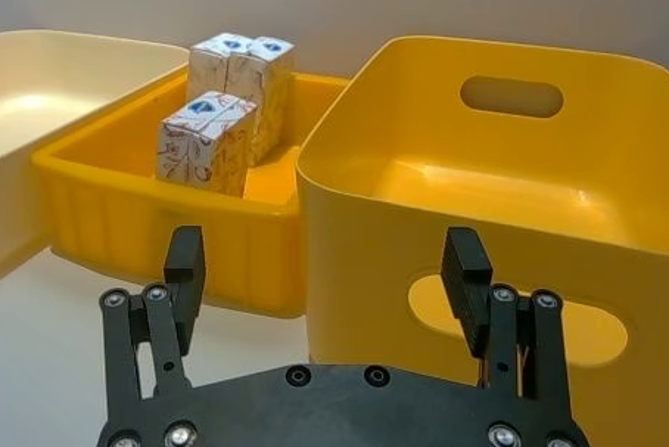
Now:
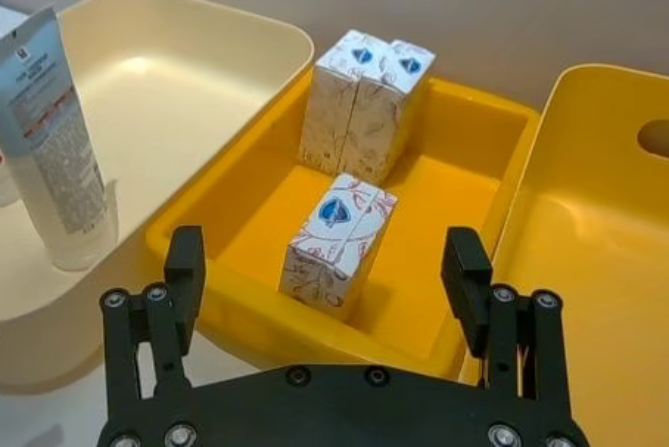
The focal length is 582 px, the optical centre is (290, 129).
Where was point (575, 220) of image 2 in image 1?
[424, 178]
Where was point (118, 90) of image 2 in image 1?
[11, 118]
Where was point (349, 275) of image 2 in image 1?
[213, 139]
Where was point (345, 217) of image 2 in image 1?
[210, 109]
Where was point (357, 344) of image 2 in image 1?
[223, 201]
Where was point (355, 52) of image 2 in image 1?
[226, 42]
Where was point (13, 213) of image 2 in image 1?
out of view
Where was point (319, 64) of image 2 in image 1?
[195, 48]
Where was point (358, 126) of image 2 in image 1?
hidden
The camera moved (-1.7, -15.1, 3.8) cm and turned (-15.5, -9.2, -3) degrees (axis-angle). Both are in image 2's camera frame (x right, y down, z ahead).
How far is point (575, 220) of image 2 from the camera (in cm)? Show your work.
Same point in image 1: (424, 178)
Lens distortion: small
With the camera's turn undone = (424, 178) rotated by (15.5, 9.2, 3) degrees = (531, 27)
Disparity in y = 27 - 220 = -193 px
Pixels from centre = 27 - 129 = -102 px
Depth = (focal length * move down - pixels from centre * move ahead) / disparity = (582 * (-15.1) - (-102) * 3.8) / (-193) = (-8788.2 - (-387.6)) / (-193) = -8400.6 / (-193) = 43.5 cm
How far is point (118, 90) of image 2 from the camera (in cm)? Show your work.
Same point in image 1: (11, 118)
Lens distortion: small
With the camera's turn undone = (11, 118) rotated by (15.5, 9.2, 3) degrees = (114, -51)
Disparity in y = -51 - 90 = -141 px
Pixels from centre = -51 - 129 = -180 px
Depth = (focal length * move down - pixels from centre * move ahead) / disparity = (582 * (-15.1) - (-180) * 3.8) / (-141) = (-8788.2 - (-684)) / (-141) = -8104.2 / (-141) = 57.5 cm
